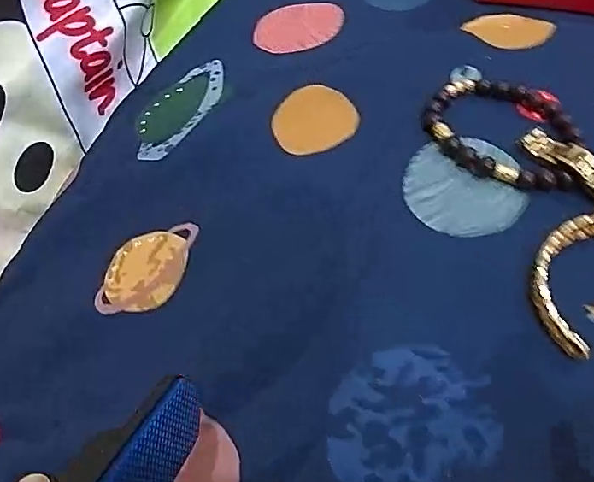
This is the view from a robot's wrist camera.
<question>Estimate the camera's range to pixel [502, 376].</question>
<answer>145 millimetres</answer>
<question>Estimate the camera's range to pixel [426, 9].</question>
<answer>256 millimetres</answer>
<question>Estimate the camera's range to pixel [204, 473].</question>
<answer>146 millimetres</answer>
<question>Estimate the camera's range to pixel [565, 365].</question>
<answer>142 millimetres</answer>
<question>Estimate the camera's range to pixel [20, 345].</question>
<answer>183 millimetres</answer>
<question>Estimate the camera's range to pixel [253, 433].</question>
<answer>151 millimetres</answer>
